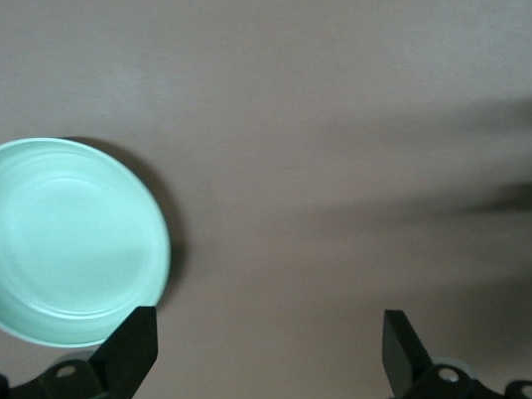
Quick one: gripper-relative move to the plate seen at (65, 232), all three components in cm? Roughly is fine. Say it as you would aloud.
Left by twenty-one centimetres, up by zero centimetres, forward by twenty centimetres

